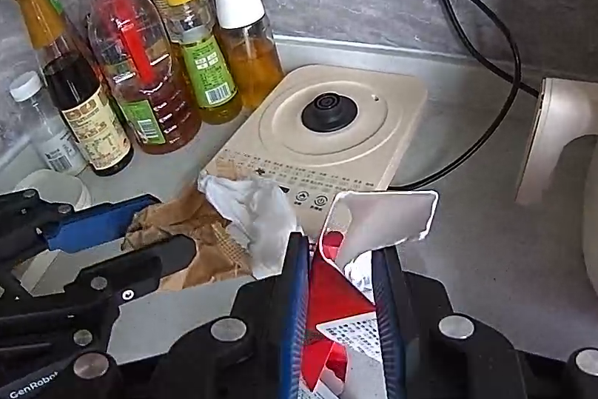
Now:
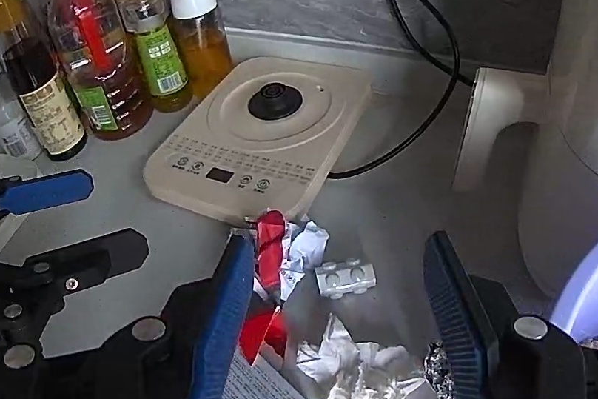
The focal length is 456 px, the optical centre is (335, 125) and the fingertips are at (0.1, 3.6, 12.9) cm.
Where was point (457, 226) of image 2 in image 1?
[520, 242]
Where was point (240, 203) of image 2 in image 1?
[297, 220]
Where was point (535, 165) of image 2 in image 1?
out of view
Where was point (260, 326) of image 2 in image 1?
[321, 352]
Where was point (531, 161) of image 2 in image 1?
[594, 174]
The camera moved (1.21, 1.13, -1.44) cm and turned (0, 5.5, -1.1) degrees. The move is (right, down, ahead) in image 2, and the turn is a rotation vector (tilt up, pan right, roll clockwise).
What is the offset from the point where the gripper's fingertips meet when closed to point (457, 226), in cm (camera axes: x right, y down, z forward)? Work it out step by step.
Match in image 1: (520, 242)
Lens distortion: too large to triangulate
Depth: about 36.7 cm
Right of the camera: about 10.3 cm
Down from the camera: about 8.4 cm
Offset = (right, down, depth) - fingertips = (10.3, 8.4, 36.7) - (0.1, 3.6, 12.9) = (10.2, 4.8, 23.8) cm
Between the fingers? no
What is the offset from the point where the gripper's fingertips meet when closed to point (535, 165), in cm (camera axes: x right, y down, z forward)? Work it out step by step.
Match in image 1: out of view, so can't triangulate
Depth: about 30.0 cm
Right of the camera: about 14.2 cm
Down from the camera: about 2.8 cm
Offset = (right, down, depth) - fingertips = (14.2, 2.8, 30.0) - (0.1, 3.6, 12.9) = (14.1, -0.8, 17.1) cm
Between the fingers? no
